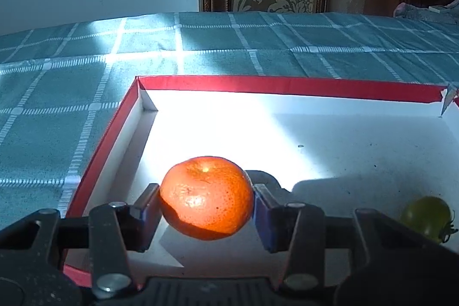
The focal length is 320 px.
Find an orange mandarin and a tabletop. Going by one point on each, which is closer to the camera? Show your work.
Orange mandarin: pixel (207, 197), depth ≈ 13.2 cm
Tabletop: pixel (2, 120), depth ≈ 28.2 cm
Compare the depths: 13.2 < 28.2
Closer: orange mandarin
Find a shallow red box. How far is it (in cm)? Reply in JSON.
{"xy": [285, 86], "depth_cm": 27.3}
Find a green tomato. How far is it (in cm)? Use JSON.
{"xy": [427, 216], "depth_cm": 14.8}
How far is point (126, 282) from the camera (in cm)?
6.1
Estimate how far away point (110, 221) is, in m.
0.088
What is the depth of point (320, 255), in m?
0.070
